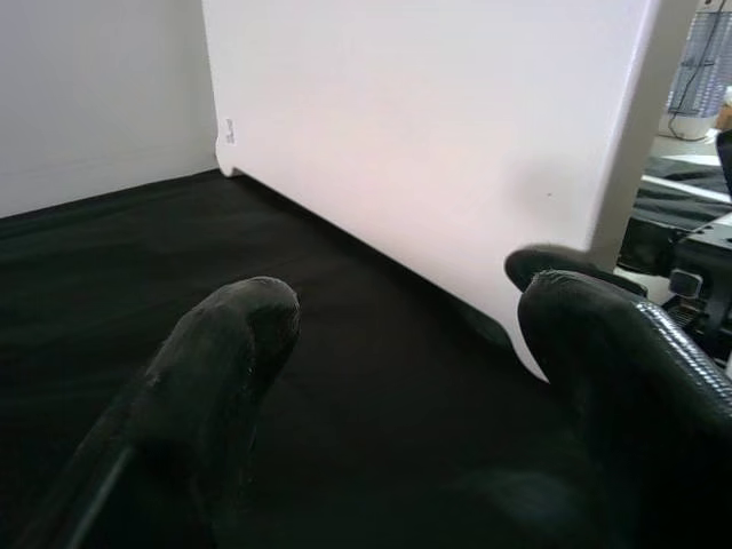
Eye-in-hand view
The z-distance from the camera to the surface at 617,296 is 8 centimetres.
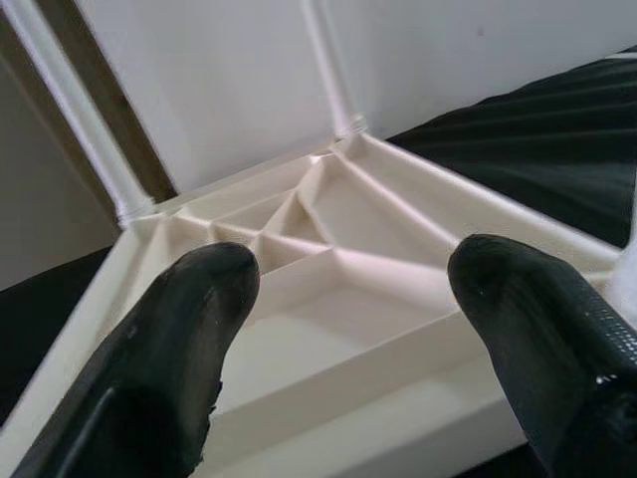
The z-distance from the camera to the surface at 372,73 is 61 centimetres.
